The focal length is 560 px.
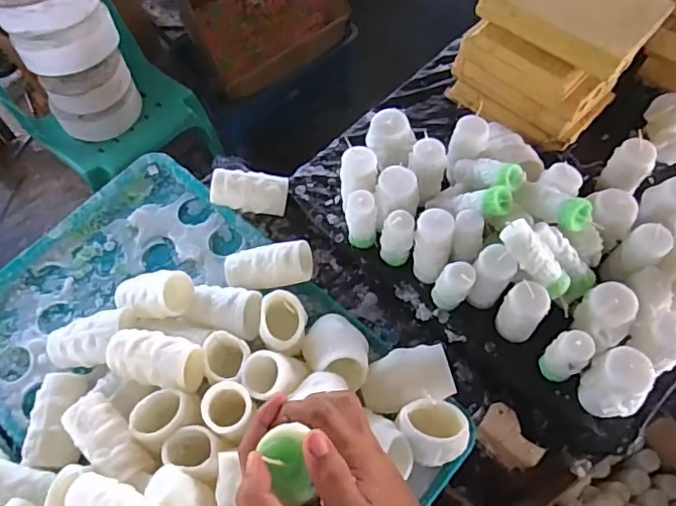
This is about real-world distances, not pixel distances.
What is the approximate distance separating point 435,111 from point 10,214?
1.44 metres

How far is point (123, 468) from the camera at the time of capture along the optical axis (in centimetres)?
65.0

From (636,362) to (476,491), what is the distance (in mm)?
809

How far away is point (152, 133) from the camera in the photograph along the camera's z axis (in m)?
1.41

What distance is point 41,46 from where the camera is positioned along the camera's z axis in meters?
1.23

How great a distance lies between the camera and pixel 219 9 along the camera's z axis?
1673 millimetres

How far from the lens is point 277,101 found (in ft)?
5.44

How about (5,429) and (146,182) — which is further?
(146,182)

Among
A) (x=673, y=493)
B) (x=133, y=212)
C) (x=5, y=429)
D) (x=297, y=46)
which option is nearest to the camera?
(x=5, y=429)

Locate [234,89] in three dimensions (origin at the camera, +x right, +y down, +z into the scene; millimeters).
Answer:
(-280, -444, 1524)

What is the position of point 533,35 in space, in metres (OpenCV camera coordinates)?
(0.260, -0.290, 0.750)

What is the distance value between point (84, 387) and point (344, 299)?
0.38m

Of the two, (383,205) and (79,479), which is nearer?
(79,479)

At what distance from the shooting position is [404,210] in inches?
28.84

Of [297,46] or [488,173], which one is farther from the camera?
[297,46]

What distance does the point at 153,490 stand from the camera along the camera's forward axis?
614 millimetres

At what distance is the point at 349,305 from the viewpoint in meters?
0.83

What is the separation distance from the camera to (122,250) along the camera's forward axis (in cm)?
88.6

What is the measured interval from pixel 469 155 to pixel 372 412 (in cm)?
38.9

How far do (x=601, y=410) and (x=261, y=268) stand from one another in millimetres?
468

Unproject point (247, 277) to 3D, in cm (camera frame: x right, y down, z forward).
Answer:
(-12.8, 3.5, 79.9)

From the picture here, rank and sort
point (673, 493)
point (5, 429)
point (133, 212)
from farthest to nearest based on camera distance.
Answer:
1. point (673, 493)
2. point (133, 212)
3. point (5, 429)

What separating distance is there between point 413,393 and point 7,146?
171.2 cm
